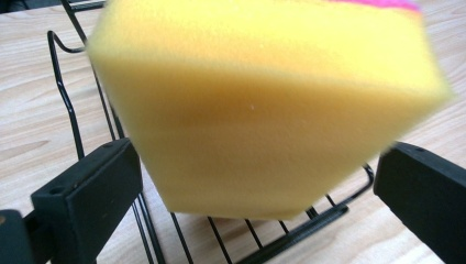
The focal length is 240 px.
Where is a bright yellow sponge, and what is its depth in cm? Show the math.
Position in the image: (266, 90)
Edges: (115, 109), (434, 109)
Span in pixels = 434 − 115 = 319 px
True span ≈ 6.2 cm
Depth = focal length × true span ÷ span in pixels = 240 × 6.2 ÷ 319 = 4.7 cm
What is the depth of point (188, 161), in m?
0.06
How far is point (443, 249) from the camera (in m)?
0.07
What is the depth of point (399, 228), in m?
0.17
